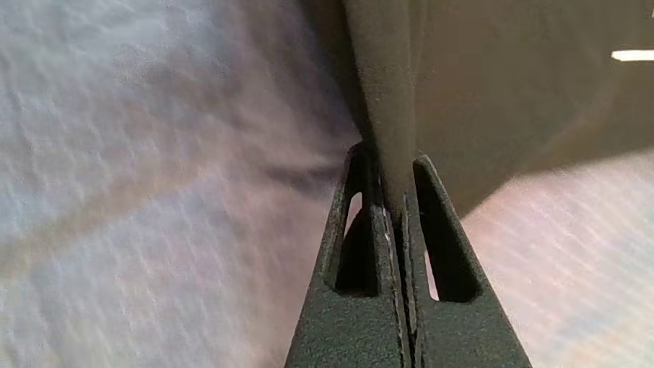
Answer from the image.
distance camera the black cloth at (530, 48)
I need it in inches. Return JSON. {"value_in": 6.1}
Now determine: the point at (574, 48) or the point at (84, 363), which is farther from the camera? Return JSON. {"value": "point at (574, 48)"}
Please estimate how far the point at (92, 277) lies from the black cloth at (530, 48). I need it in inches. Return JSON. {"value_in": 5.8}
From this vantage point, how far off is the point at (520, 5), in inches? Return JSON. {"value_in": 5.9}
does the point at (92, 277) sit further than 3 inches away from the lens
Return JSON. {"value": true}
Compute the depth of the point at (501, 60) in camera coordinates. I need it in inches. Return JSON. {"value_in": 5.9}
